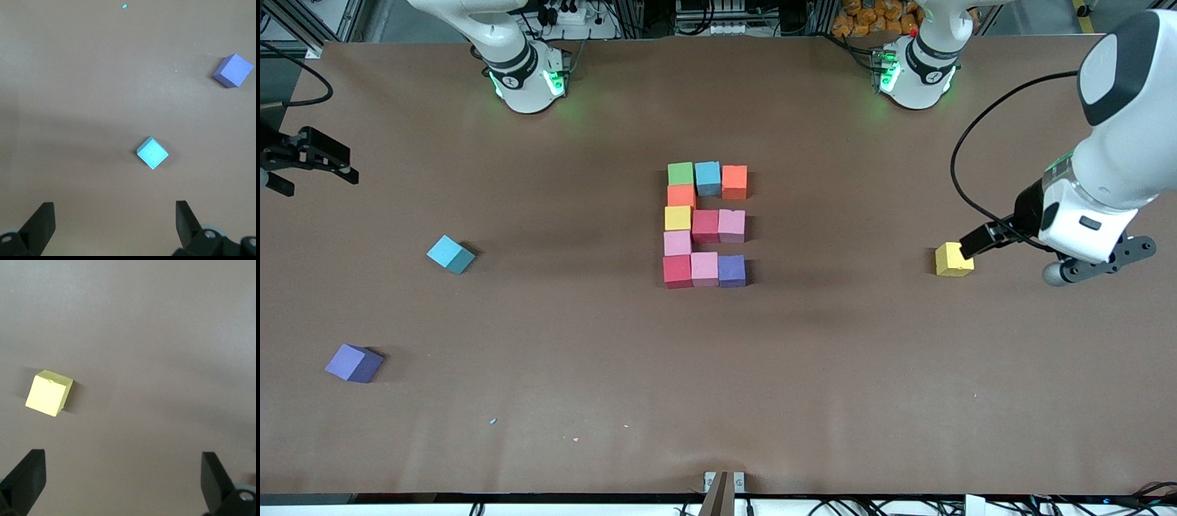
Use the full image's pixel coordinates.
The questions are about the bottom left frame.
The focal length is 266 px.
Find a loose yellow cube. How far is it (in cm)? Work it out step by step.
Position in the image: (48, 393)
Endpoints: (42, 412), (56, 373)
Span in pixels = √((56 − 42)² + (412 − 373)²) = 41 px
Real span ≈ 7.7 cm
Depth = focal length × real span ÷ span in pixels = 266 × 7.7 ÷ 41 = 50.0 cm
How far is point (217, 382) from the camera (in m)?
0.547
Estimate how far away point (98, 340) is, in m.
0.525
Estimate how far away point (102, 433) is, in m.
0.559
